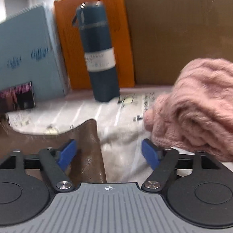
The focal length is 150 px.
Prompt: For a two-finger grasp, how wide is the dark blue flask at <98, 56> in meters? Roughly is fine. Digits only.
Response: 0.06

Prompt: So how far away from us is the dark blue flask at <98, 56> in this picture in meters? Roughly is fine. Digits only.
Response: 0.30

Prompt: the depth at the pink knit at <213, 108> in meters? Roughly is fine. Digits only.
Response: 0.12

